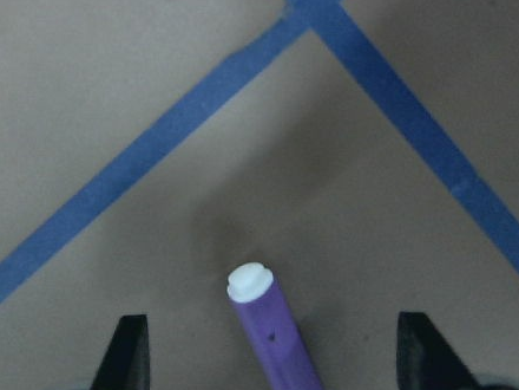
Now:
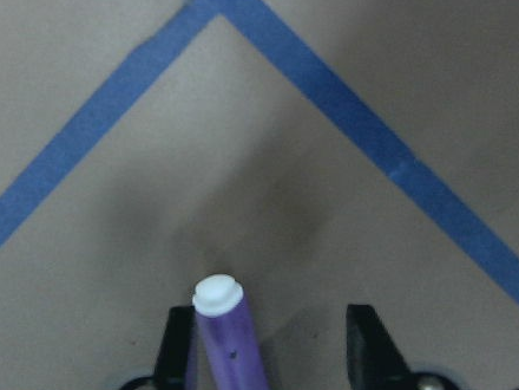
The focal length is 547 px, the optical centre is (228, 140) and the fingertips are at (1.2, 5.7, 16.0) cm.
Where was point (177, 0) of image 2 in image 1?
[273, 13]
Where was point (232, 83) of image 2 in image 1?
[314, 93]
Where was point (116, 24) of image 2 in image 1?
[213, 32]
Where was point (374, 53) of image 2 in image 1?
[451, 76]
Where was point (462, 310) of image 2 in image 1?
[506, 322]
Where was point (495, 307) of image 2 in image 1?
out of view
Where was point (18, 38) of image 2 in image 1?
[118, 38]
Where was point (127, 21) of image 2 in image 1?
[225, 30]
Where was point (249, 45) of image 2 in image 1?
[334, 60]
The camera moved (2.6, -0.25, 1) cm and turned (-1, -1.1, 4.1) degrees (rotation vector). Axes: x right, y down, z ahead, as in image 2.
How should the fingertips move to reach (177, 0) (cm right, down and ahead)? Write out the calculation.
Match in image 1: (273, 13)
Lens distortion: small
Corrected for the turn = (273, 13) rotated by (1, 1.1, -4.1) degrees = (274, -1)
Disparity in x = 274 - 177 = 97 px
Pixels from centre = 274 - 228 = 46 px
Depth = (focal length · move right - pixels from centre · move ahead) / disparity = (547 · 2.6 - 46 · 1) / 97 = (1422.2 - 46) / 97 = 1376.2 / 97 = 14.2 cm
Right of the camera = (x - centre x) · depth / focal length = (177 - 228) · 14.2 / 547 = -1.3 cm
Down from the camera = (y - centre y) · depth / focal length = (0 - 140) · 14.2 / 547 = -3.6 cm
Offset = (right, down, depth) - fingertips = (-1.3, -3.6, 14.2) - (1.2, 5.7, 16.0) = (-2.5, -9.3, -1.8) cm
Is that point where the fingertips would close? no
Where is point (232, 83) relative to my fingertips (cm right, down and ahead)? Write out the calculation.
Match in image 1: (314, 93)
Lens distortion: small
Corrected for the turn = (314, 93) rotated by (1, 1.1, -4.1) degrees = (321, 77)
Disparity in x = 321 - 232 = 89 px
Pixels from centre = 321 - 228 = 93 px
Depth = (focal length · move right - pixels from centre · move ahead) / disparity = (547 · 2.6 - 93 · 1) / 89 = (1422.2 - 93) / 89 = 1329.2 / 89 = 14.9 cm
Right of the camera = (x - centre x) · depth / focal length = (232 - 228) · 14.9 / 547 = 0.1 cm
Down from the camera = (y - centre y) · depth / focal length = (83 - 140) · 14.9 / 547 = -1.6 cm
Offset = (right, down, depth) - fingertips = (0.1, -1.6, 14.9) - (1.2, 5.7, 16.0) = (-1.1, -7.3, -1.1) cm
Is that point where the fingertips would close? no
